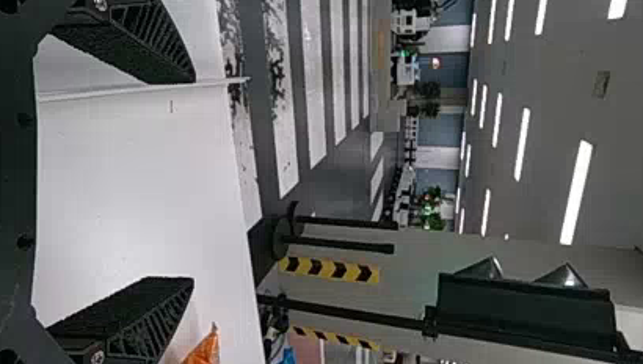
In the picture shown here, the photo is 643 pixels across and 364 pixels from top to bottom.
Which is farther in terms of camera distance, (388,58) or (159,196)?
(388,58)

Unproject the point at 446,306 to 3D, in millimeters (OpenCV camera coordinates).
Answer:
(598, 599, 1629)

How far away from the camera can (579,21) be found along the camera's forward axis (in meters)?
3.861

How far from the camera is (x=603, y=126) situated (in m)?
3.214

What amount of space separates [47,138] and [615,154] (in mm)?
3904

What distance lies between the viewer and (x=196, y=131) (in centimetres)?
50.2

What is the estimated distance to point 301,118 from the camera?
3011mm

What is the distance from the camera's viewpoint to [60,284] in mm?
324

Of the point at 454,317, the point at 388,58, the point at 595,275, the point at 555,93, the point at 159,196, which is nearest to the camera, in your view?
the point at 159,196

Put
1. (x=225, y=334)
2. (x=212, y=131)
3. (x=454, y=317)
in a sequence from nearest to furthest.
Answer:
1. (x=212, y=131)
2. (x=225, y=334)
3. (x=454, y=317)

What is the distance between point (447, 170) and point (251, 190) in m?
12.747

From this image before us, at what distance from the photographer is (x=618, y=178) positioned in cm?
289.9

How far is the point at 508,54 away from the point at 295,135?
6333 millimetres

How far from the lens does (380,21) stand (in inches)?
254.98

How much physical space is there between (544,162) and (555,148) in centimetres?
38.0

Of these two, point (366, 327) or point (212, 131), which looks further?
point (366, 327)

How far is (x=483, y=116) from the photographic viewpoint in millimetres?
9344

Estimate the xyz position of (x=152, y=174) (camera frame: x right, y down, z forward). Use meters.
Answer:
(-0.213, -0.009, 0.428)

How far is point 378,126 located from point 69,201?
6.459 m

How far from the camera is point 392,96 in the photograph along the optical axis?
9.096 m

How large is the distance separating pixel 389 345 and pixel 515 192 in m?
4.617

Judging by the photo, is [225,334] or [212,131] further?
[225,334]

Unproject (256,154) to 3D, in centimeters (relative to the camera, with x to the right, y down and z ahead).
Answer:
(-43.1, -18.2, 225.0)
